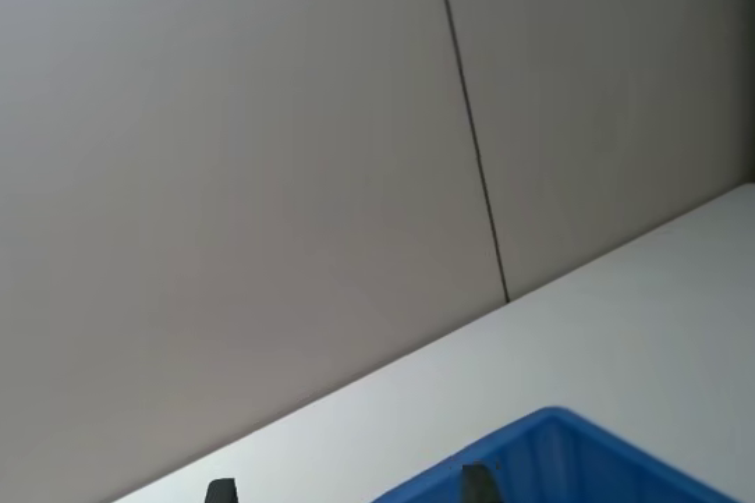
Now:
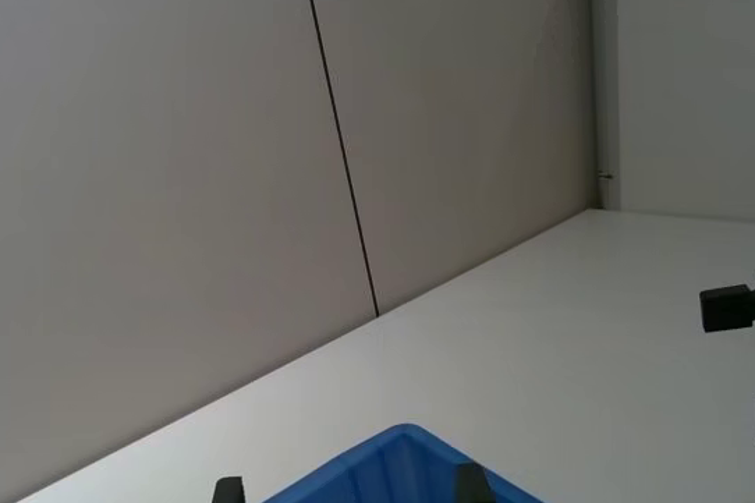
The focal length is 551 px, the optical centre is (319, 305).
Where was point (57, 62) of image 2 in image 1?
[211, 72]
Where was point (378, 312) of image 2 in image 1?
[508, 298]
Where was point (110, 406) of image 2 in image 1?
[257, 385]
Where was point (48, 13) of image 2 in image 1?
[203, 28]
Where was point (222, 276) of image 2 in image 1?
[357, 264]
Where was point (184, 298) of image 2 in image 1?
[322, 285]
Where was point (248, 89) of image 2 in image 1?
[381, 82]
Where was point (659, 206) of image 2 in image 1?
out of view
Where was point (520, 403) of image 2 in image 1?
[671, 390]
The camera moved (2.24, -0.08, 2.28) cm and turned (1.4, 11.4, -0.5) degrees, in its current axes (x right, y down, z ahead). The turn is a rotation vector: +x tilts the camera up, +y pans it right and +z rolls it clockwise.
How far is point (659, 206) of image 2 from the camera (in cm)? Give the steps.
In image 1: out of view, so can't triangulate
Depth by eye ≈ 72.8 cm
